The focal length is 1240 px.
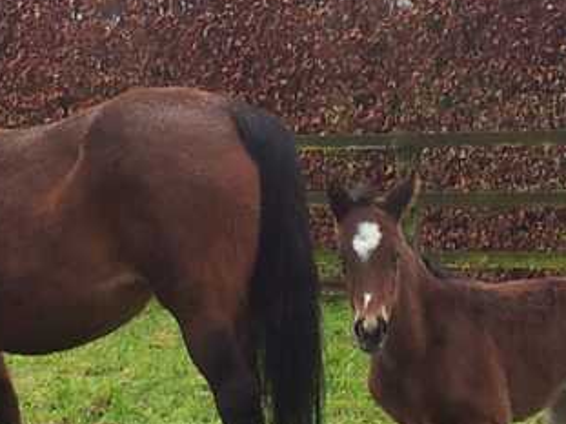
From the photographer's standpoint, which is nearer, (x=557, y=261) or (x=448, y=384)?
(x=448, y=384)

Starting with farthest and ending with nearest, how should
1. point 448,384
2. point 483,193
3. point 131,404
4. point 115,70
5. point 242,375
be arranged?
point 115,70
point 483,193
point 131,404
point 242,375
point 448,384

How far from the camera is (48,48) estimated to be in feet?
40.1

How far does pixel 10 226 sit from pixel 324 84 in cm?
637

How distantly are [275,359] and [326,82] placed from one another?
650 centimetres

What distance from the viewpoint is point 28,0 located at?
12.2 metres

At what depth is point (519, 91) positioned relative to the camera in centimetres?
1083

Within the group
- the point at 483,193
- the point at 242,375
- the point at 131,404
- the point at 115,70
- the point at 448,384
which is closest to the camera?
the point at 448,384

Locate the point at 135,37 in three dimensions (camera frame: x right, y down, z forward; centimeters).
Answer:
(-141, -167, 1191)

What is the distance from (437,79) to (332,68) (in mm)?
952

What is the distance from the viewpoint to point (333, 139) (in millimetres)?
10434

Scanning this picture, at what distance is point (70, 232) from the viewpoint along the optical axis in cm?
520

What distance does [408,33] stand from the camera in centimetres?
1110

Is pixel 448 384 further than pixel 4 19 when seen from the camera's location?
No

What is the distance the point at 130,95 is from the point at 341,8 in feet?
20.1

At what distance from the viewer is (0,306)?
5.32m

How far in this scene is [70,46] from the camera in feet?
39.8

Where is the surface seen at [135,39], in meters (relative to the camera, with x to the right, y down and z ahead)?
(-1.41, -1.65, 11.92)

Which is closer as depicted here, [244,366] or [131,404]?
[244,366]

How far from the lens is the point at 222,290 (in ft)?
16.5

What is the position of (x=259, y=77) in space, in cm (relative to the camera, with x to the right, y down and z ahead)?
(-22, -124, 1154)

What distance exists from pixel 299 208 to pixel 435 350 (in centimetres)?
141

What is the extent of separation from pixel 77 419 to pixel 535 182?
4.98m
